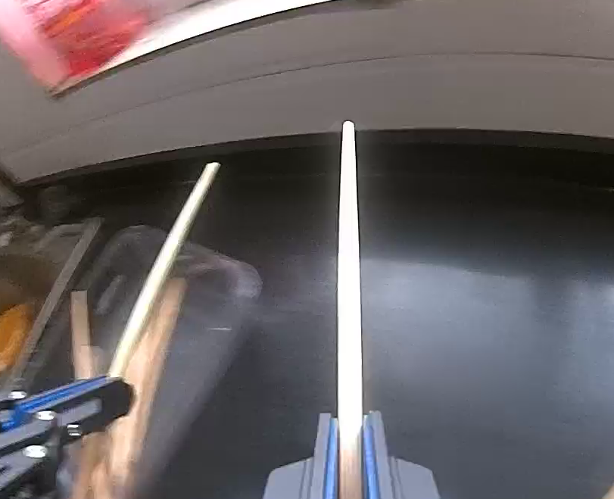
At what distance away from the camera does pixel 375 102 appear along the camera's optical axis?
1.205 feet

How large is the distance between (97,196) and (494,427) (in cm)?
61.4

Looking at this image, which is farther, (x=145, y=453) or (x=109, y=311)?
(x=109, y=311)

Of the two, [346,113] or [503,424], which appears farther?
[346,113]

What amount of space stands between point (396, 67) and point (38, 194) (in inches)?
28.01

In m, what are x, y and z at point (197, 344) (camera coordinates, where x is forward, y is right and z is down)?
(0.387, -0.096, 0.079)

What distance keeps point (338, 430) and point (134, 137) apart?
510 millimetres

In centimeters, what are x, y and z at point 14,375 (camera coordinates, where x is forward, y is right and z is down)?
(47.9, -36.9, 14.1)

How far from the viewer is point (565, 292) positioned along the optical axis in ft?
0.921

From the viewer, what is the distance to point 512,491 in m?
0.221

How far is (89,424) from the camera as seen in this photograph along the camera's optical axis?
0.561 ft

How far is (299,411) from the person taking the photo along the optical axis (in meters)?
0.311

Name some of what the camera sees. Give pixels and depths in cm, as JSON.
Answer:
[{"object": "container", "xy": [227, 282], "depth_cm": 36.4}]

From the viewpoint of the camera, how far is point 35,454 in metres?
0.129

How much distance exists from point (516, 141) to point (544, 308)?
13.4 centimetres

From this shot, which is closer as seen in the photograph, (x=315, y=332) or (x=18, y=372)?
(x=315, y=332)

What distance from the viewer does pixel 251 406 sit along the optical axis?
0.329 m

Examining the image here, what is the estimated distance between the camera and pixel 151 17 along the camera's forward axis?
1.494 feet
